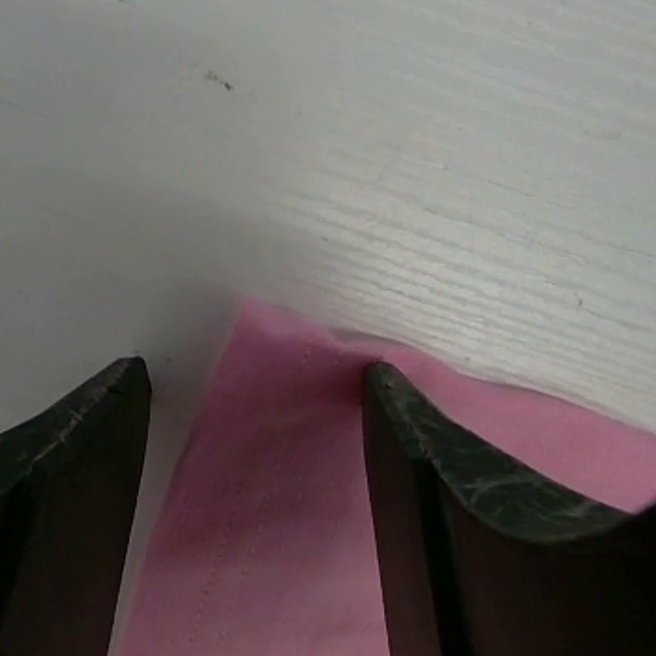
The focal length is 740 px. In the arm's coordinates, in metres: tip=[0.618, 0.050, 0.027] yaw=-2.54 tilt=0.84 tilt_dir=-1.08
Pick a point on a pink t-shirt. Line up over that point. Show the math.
Pink t-shirt: at (257, 589)
Going straight down, the gripper lands at: (252, 376)
Gap right in the picture ≈ 0.001 m
Gap up in the picture ≈ -0.047 m
Picture right, in the arm's axes = (cos(yaw), sin(yaw)) = (cos(-2.54), sin(-2.54)) = (-0.824, -0.566)
Picture up, in the arm's axes = (-sin(yaw), cos(yaw)) = (0.566, -0.824)
Move = gap right * picture right + gap up * picture up = 0.001 * (-0.824, -0.566) + (-0.047) * (0.566, -0.824) = (-0.027, 0.038) m
Target = tip + move = (0.618, 0.050) + (-0.027, 0.038) = (0.591, 0.088) m
Length of the move = sqrt((-0.027)^2 + 0.038^2) = 0.047 m
Lined up to begin with (within 0.02 m)? 0.047 >= 0.02, so no
